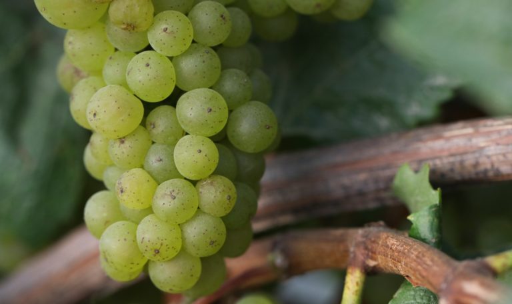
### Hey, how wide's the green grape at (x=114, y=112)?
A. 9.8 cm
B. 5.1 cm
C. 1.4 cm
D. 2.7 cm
C

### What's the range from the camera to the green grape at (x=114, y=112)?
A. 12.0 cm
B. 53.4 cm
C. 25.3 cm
C

